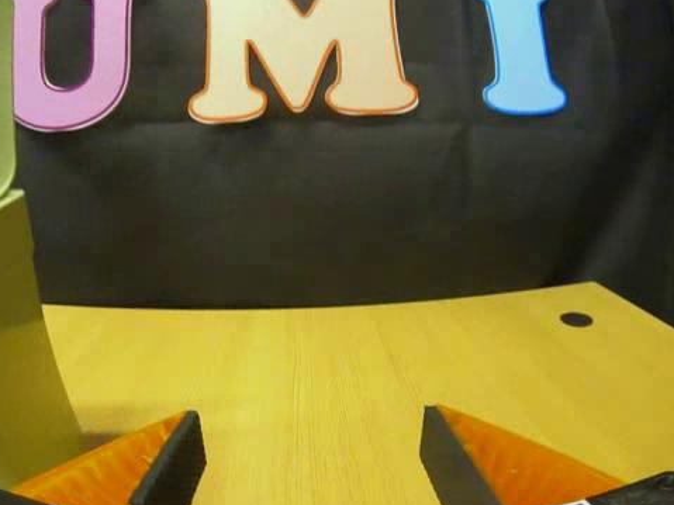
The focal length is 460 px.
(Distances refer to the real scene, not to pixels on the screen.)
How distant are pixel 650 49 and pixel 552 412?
69.0 cm

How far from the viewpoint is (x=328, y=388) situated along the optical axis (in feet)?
1.552

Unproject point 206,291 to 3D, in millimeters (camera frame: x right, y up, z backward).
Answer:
(-211, -75, -704)

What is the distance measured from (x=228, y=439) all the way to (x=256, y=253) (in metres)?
0.367

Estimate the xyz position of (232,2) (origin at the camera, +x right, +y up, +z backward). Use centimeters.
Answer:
(-15.3, 42.3, -56.2)

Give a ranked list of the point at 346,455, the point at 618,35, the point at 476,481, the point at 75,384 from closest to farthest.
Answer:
the point at 476,481 → the point at 346,455 → the point at 75,384 → the point at 618,35

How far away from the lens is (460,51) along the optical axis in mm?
629

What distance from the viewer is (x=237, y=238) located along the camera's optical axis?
0.679m

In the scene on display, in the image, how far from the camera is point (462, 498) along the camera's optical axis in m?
0.102

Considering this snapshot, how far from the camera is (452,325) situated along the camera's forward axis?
0.612 meters

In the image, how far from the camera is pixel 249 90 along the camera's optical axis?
0.611 m

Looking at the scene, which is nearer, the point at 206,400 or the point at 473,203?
the point at 206,400

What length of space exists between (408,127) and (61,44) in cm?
58.4

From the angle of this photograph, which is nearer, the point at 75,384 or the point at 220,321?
the point at 75,384

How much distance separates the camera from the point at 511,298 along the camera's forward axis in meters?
0.690

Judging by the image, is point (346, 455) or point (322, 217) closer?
point (346, 455)

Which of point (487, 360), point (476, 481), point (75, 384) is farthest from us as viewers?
point (487, 360)

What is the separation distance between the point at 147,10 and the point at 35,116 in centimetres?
26.2

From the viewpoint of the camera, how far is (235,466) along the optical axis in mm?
349

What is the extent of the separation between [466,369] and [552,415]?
0.129m

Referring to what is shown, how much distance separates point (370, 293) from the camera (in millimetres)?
743

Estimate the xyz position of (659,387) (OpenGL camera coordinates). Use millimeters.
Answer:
(375, -187, -403)

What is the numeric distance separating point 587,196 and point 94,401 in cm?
78.9
